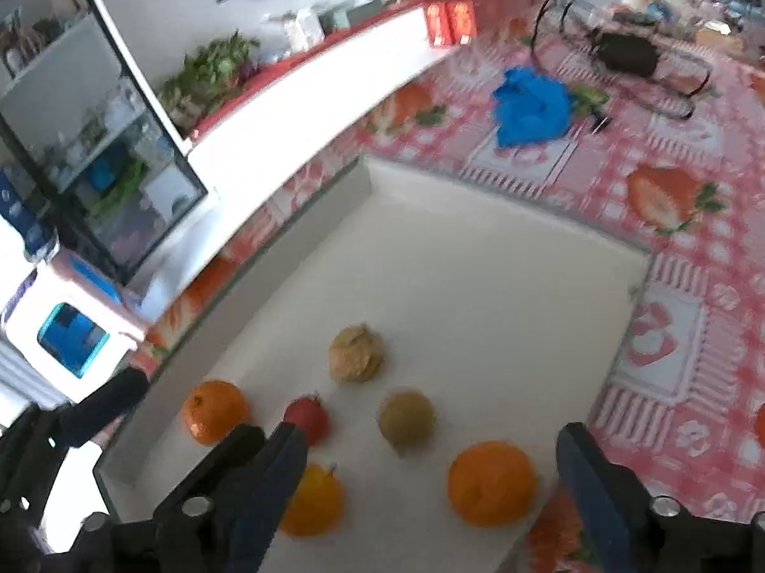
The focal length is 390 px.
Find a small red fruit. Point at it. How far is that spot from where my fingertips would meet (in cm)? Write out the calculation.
Where the fingertips would meet: at (434, 429), depth ≈ 12.9 cm
Small red fruit: at (308, 414), depth ≈ 17.5 cm
Forward = object depth - fingertip depth = 17.5 - 12.9 = 4.6 cm
Right of the fingertips ≈ -5.9 cm
Down from the fingertips ≈ 0.7 cm
Total distance = √(forward² + right² + down²) = √(4.6² + (-5.9)² + 0.7²) = 7.5 cm
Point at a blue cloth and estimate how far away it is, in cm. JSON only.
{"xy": [533, 105], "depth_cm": 30.7}
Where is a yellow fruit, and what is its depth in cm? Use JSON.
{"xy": [315, 508], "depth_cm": 14.9}
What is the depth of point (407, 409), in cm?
16.8
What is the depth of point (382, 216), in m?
0.268
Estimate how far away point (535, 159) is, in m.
0.280
